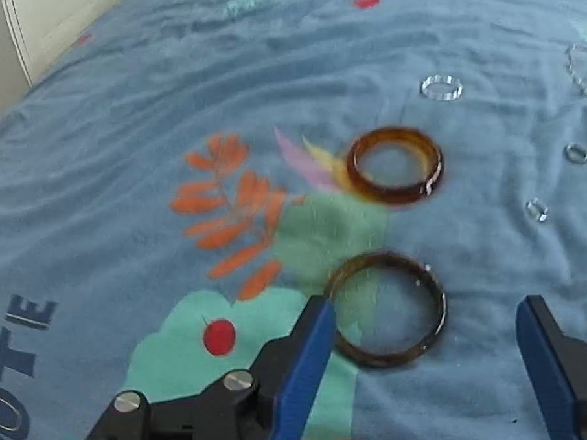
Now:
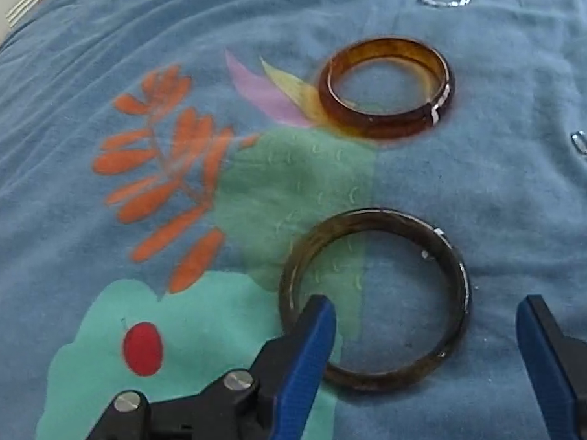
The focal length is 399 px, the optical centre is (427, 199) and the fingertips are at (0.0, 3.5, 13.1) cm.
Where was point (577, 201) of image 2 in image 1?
[527, 250]
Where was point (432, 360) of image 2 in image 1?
[419, 349]
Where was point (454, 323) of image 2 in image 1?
[435, 326]
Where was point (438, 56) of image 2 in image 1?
[433, 143]
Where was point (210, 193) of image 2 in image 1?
[270, 234]
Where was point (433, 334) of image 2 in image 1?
[421, 333]
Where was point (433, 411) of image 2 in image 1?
[419, 381]
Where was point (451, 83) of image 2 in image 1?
[442, 164]
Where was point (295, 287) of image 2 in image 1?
[331, 300]
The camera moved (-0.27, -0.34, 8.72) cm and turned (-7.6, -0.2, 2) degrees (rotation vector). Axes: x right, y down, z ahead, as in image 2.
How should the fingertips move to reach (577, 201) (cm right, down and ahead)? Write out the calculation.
In image 1: (527, 250)
Lens distortion: too large to triangulate
Depth by eye ≈ 18.6 cm
Right of the camera ≈ 7.4 cm
Down from the camera ≈ 0.1 cm
Offset = (right, down, depth) − fingertips = (7.4, 0.1, 18.6) − (0.0, 3.5, 13.1) = (7.4, -3.4, 5.5) cm
Between the fingers? no
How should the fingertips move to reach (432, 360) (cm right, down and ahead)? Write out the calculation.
In image 1: (419, 349)
Lens distortion: small
Corrected for the turn = (419, 349) rotated by (7.6, 0.2, -2) degrees = (425, 291)
Parallax in y = 291 − 360 = -69 px
Pixels from centre = 291 − 199 = 92 px
Depth = (focal length × move down − pixels from centre × move ahead) / parallax = (399 × (-0.34) − 92 × 8.72) / (-69) = (-135.66 − 802.24) / (-69) = -937.9 / (-69) = 13.6 cm
Right of the camera ≈ 0.2 cm
Down from the camera ≈ 5.9 cm
Offset = (right, down, depth) − fingertips = (0.2, 5.9, 13.6) − (0.0, 3.5, 13.1) = (0.2, 2.4, 0.5) cm
Between the fingers? no
